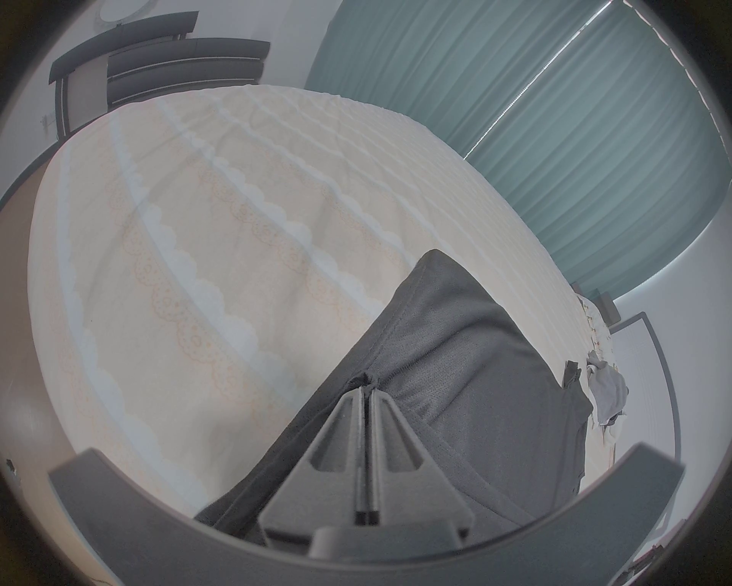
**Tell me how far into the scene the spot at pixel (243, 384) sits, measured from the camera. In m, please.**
~0.09m

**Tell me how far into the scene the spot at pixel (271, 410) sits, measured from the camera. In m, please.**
~0.09m

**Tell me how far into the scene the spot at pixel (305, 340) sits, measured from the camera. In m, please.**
~0.11m

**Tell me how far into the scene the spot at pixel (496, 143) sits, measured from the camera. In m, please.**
~0.96m

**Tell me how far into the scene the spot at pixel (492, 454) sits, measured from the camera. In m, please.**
~0.12m

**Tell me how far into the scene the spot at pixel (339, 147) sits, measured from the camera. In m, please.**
~0.26m

